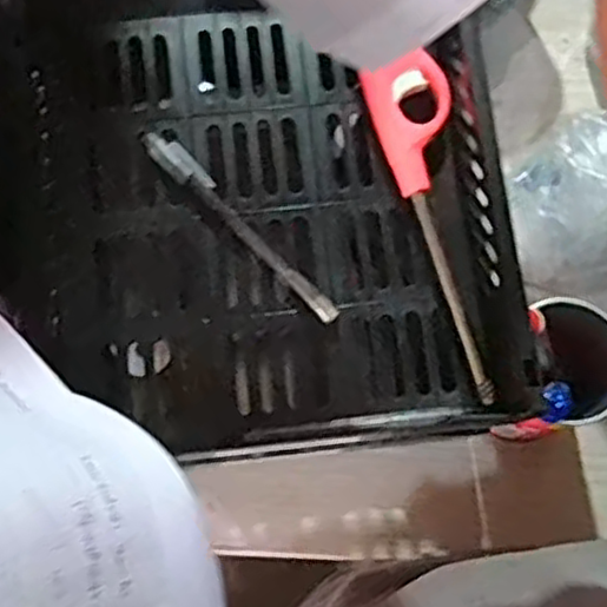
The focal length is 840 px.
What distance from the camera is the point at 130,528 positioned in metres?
0.27

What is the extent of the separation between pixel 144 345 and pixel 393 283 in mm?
137

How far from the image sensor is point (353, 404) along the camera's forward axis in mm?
441

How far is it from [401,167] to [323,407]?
0.14m

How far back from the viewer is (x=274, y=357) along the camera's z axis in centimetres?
44.1

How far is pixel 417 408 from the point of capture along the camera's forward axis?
43.8 cm

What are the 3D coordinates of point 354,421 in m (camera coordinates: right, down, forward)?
(0.026, 0.062, 0.438)

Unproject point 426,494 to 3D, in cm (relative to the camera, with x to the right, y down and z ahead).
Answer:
(7.6, 11.9, 52.5)

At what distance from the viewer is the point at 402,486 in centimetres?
52.6

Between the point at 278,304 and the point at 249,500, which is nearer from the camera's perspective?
the point at 278,304

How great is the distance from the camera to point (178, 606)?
0.28 metres

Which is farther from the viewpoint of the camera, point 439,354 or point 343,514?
point 343,514

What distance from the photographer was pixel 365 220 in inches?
18.19

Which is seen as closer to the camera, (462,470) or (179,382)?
(179,382)

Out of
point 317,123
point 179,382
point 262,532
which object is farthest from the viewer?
point 262,532

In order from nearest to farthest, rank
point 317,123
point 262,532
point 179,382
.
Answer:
point 179,382 < point 317,123 < point 262,532

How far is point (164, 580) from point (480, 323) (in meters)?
0.23

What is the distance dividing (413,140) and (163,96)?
0.15 metres

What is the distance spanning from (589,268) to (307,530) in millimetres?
247

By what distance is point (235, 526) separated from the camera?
518 millimetres

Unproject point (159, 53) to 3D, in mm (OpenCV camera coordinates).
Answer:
(-83, -144, 482)

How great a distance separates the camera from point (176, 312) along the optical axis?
436 millimetres

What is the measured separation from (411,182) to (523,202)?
0.402 ft
